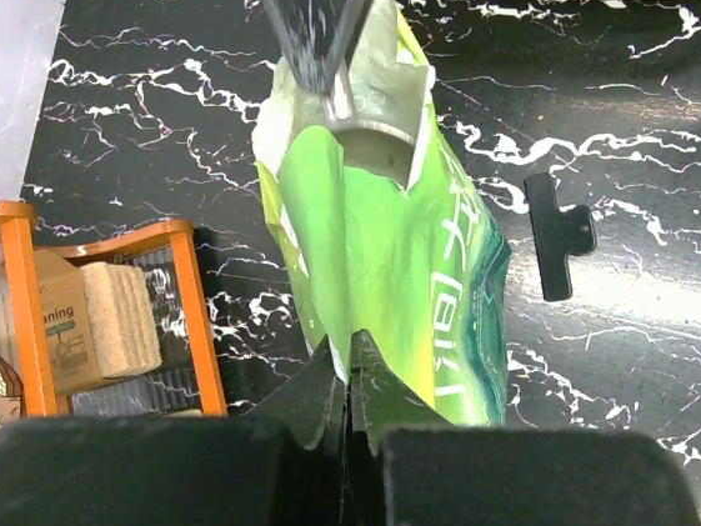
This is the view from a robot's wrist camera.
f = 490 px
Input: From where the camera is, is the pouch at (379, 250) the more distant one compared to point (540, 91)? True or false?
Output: false
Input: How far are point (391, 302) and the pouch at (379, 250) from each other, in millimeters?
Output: ~19 millimeters
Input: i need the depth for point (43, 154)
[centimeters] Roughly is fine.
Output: ~54 centimeters
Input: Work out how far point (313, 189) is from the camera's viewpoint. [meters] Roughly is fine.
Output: ~0.13 meters
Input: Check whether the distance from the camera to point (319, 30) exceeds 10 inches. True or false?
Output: false
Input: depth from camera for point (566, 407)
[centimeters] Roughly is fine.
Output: ~37 centimeters
